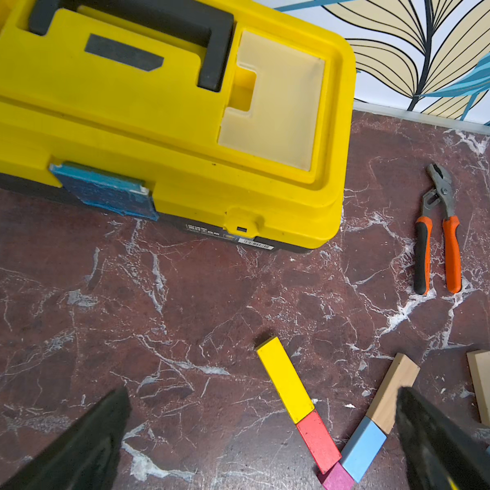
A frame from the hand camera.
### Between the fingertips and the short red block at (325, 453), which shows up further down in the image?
the short red block at (325, 453)

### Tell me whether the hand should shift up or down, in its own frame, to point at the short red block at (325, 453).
down

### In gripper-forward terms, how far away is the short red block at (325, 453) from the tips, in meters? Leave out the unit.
0.120

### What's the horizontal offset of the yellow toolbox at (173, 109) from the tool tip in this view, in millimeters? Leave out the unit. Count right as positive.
-59

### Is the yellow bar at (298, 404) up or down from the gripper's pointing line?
down

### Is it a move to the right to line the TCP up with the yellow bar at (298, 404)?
yes

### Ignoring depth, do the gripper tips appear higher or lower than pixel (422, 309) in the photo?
lower

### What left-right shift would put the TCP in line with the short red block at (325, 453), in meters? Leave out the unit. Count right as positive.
+0.075

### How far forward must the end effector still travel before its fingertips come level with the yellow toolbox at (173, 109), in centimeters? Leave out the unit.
14.2

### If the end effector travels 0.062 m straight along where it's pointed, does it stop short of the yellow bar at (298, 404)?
yes

